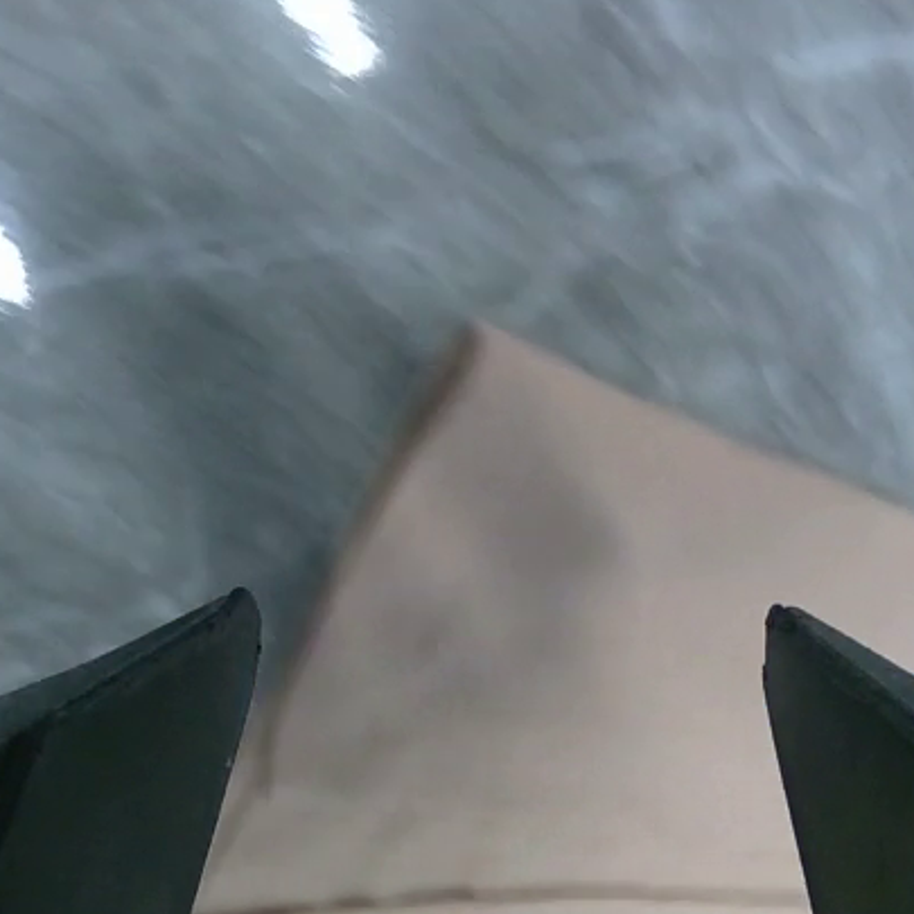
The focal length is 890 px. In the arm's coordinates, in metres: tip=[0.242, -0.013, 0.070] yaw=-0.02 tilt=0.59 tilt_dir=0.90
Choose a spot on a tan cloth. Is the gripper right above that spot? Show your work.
Tan cloth: at (508, 838)
Spot straight below the gripper: (416, 486)
Offset right in the picture ~ 0.021 m
Offset up in the picture ~ -0.116 m
Picture right, in the arm's axes = (cos(yaw), sin(yaw)) = (cos(-0.02), sin(-0.02)) = (1.000, -0.020)
Picture up, in the arm's axes = (-sin(yaw), cos(yaw)) = (0.020, 1.000)
Move = offset right * picture right + offset up * picture up = 0.021 * (1.000, -0.020) + (-0.116) * (0.020, 1.000) = (0.019, -0.116) m
Goal = tip + move = (0.242, -0.013) + (0.019, -0.116) = (0.261, -0.129) m
Distance to move = sqrt(0.019**2 + (-0.116)**2) = 0.118 m
Lined up (within 0.02 m)? 0.118 >= 0.02, so no
